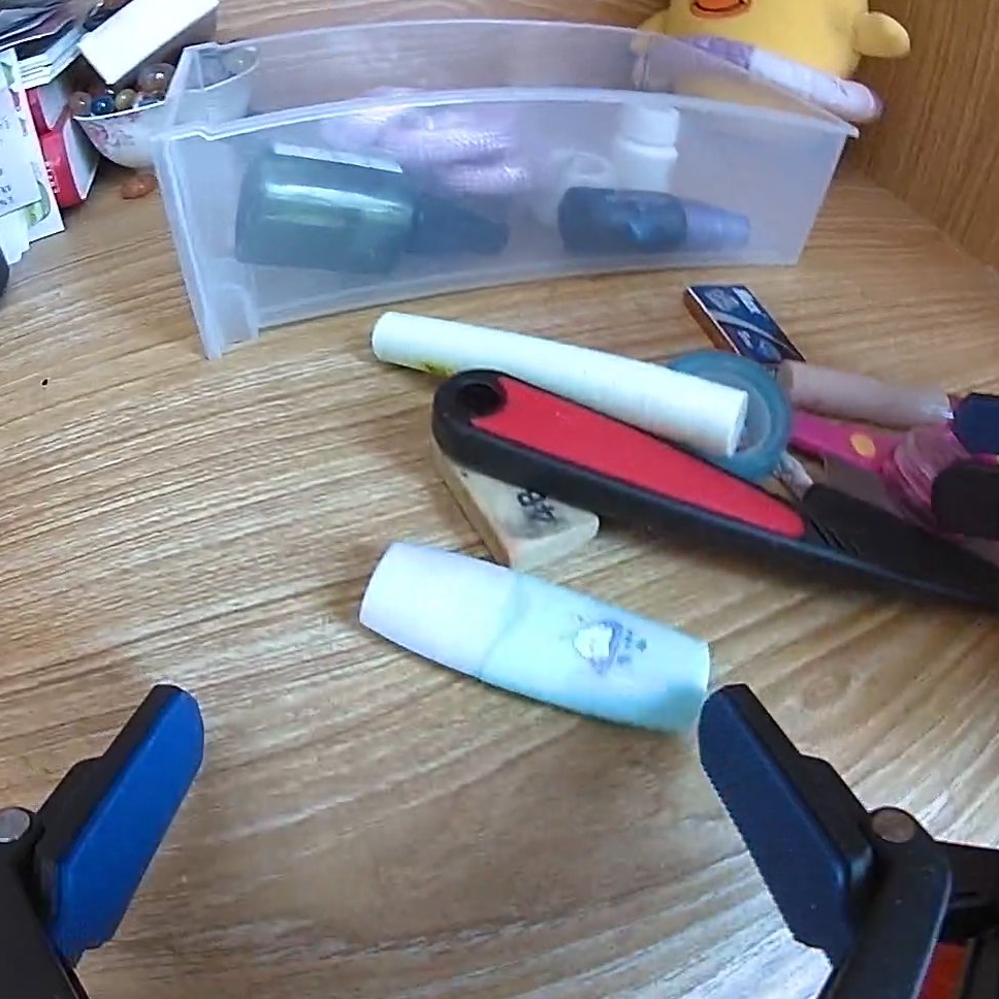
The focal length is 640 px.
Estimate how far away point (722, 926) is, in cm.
9.6
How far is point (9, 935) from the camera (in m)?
0.044
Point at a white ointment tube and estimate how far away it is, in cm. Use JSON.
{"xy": [661, 400], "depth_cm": 13.8}
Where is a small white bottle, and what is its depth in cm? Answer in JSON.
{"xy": [523, 634], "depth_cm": 12.0}
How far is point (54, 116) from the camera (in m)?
0.226
